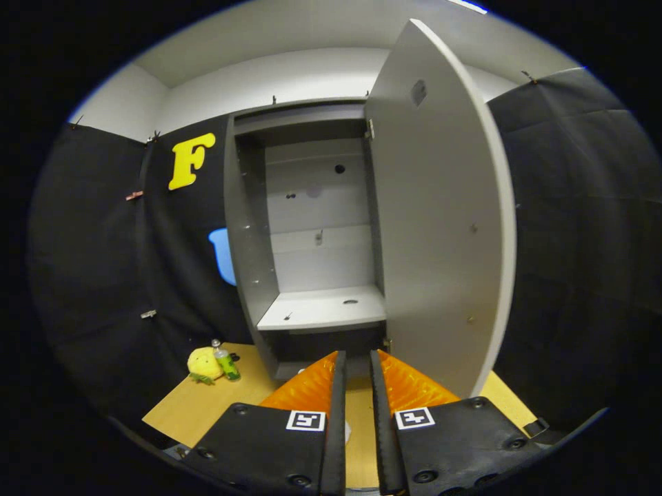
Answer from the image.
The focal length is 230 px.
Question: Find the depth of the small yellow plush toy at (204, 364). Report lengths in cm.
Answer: 63 centimetres

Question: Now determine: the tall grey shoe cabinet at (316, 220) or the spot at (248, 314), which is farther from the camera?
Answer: The tall grey shoe cabinet at (316, 220)

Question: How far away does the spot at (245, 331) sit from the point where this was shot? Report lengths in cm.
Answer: 96 centimetres

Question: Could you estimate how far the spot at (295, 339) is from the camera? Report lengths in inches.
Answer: 30 inches

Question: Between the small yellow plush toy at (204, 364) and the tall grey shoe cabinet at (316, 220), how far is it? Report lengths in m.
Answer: 0.74 metres

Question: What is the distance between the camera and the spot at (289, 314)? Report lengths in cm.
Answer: 57 centimetres

